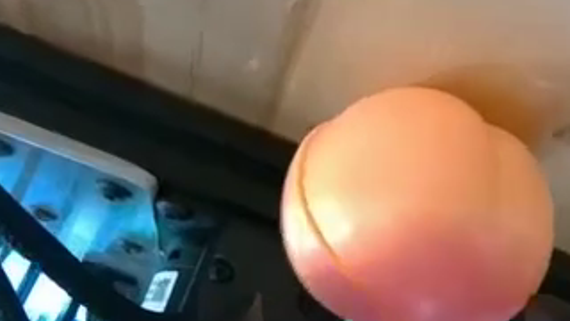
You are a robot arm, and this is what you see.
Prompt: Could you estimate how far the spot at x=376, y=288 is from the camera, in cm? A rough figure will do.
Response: 10

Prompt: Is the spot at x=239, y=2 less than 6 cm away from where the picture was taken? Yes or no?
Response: No.

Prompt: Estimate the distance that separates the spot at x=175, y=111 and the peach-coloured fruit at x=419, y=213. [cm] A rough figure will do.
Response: 8

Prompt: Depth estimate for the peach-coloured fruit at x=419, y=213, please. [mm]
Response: 92

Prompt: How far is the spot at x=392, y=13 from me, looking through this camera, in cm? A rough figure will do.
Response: 11

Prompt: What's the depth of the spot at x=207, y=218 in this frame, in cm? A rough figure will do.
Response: 15

